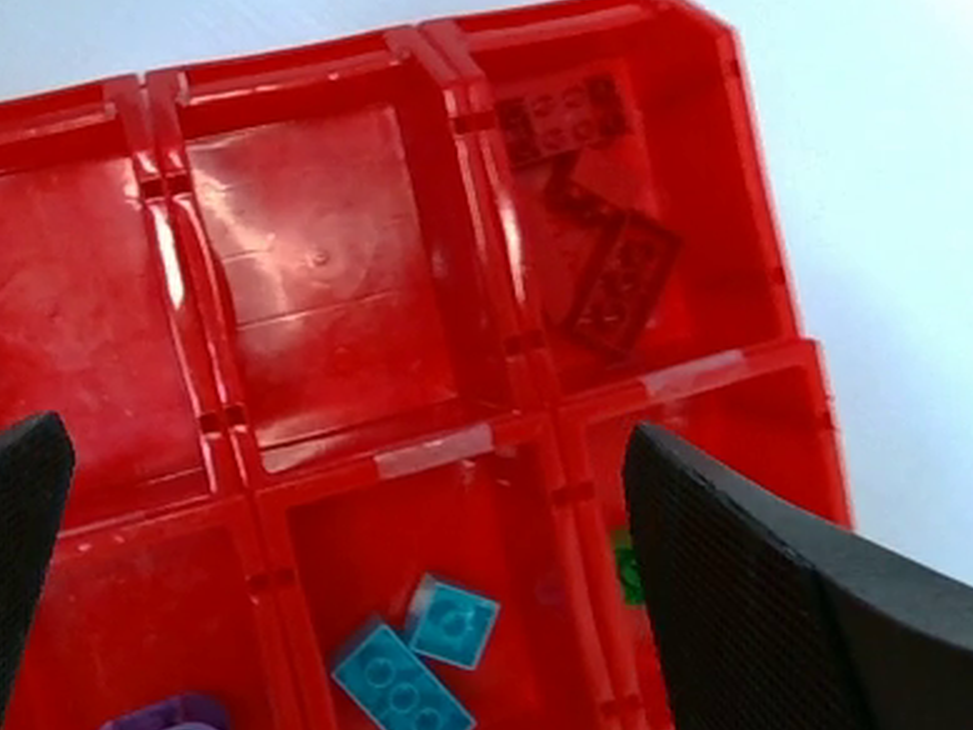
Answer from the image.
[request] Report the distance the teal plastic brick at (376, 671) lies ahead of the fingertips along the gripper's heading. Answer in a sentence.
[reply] The fingertips would come level with the teal plastic brick at (376, 671) after a forward move of 2.8 inches.
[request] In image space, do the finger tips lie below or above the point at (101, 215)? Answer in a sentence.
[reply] The finger tips appear below the point at (101, 215) in the photo.
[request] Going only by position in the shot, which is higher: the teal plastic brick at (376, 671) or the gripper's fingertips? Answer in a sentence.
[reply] In the shot, the gripper's fingertips appear higher than the teal plastic brick at (376, 671).
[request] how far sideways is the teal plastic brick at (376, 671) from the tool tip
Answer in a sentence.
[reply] With respect to the gripper tips, the lateral displacement of the teal plastic brick at (376, 671) is 0.1 inches right.
